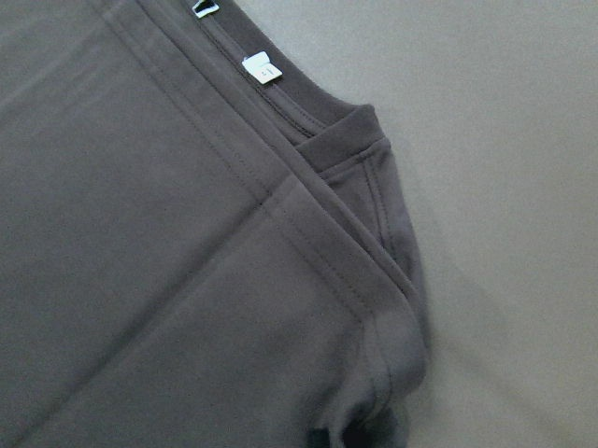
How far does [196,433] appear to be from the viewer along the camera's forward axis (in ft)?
0.561

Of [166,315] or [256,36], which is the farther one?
[256,36]

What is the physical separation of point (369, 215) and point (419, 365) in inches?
2.53

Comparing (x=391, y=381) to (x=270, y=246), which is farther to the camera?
(x=270, y=246)

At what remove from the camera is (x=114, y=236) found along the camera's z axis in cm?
20.2

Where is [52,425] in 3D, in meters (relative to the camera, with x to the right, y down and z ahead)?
(-0.104, 0.085, 0.180)

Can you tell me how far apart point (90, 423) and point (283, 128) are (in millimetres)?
154

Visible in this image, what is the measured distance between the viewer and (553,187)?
7.19 inches

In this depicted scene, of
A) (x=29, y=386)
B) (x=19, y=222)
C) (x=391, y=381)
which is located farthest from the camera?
(x=19, y=222)

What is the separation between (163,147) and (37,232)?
7.3 cm

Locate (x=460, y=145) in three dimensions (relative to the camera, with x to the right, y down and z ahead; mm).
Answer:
(72, -35, 195)

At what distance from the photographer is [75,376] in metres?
0.185

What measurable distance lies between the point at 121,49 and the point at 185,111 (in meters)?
0.059

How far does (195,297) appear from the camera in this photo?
188mm

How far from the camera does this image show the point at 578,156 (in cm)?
18.5

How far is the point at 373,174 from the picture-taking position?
193 millimetres

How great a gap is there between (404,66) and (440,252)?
0.094m

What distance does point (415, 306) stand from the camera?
0.565 feet

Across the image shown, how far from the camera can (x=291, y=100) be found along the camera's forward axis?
21.1cm

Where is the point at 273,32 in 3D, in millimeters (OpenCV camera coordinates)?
(-14, -101, 229)

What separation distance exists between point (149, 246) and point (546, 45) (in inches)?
8.21

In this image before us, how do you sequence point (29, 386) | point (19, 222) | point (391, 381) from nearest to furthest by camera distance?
point (391, 381)
point (29, 386)
point (19, 222)
